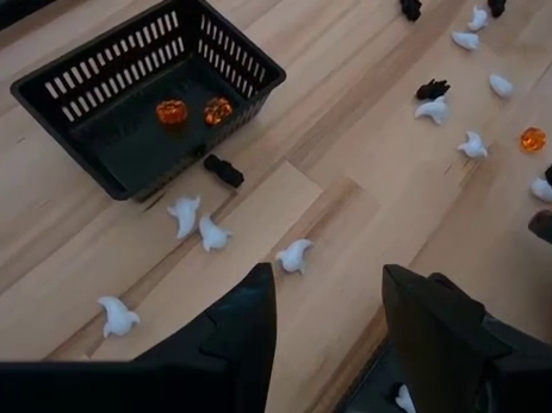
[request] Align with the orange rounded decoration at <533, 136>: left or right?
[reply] right
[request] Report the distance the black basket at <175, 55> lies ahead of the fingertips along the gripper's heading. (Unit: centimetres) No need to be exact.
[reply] 27
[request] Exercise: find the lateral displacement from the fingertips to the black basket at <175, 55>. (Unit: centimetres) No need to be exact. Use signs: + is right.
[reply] -12
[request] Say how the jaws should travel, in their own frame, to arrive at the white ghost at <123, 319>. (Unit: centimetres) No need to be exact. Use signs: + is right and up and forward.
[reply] -13, -10, 12
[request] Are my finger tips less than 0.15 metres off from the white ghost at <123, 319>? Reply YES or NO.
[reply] NO
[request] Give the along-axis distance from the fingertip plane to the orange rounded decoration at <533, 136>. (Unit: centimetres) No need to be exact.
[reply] 29
